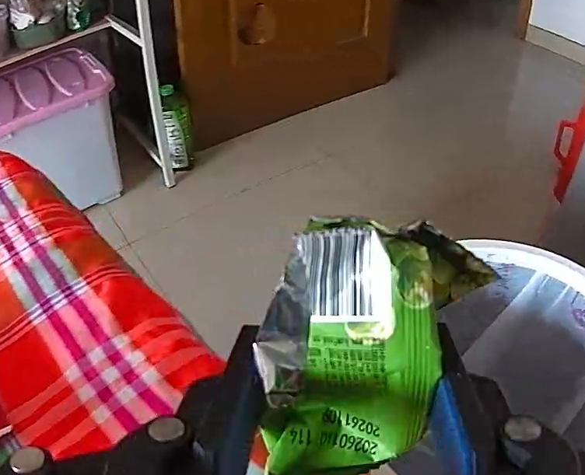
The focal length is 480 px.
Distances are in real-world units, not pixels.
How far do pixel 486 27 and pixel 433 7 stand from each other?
1.280ft

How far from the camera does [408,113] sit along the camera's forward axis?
1495mm

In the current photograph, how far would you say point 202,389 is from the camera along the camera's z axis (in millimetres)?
93

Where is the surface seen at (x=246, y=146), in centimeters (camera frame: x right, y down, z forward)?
(-13.0, -25.5, 133.2)

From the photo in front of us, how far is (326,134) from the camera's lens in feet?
4.549

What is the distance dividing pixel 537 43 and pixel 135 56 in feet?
6.775

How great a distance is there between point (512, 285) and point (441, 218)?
2.523 ft

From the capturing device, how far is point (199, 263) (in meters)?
1.009

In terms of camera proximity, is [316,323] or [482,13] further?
[482,13]

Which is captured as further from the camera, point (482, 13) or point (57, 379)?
point (482, 13)

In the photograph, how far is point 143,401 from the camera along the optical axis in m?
0.220

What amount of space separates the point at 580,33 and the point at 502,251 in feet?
7.427

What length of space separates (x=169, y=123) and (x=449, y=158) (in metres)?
0.774

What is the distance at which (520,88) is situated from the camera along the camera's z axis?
1701 millimetres

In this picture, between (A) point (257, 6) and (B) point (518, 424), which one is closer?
(B) point (518, 424)

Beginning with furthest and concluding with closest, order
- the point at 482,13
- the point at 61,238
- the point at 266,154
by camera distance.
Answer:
the point at 482,13
the point at 266,154
the point at 61,238

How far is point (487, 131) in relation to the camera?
1429 millimetres

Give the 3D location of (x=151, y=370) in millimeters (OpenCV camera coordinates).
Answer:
(-74, 69, 235)

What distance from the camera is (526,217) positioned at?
1115mm

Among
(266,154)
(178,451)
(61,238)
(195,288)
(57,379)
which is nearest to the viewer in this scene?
(178,451)

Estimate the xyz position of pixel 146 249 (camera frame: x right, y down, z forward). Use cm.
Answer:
(-32.6, 2.8, 103.7)

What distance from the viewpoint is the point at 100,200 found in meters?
1.128

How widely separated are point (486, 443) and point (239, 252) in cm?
97.7
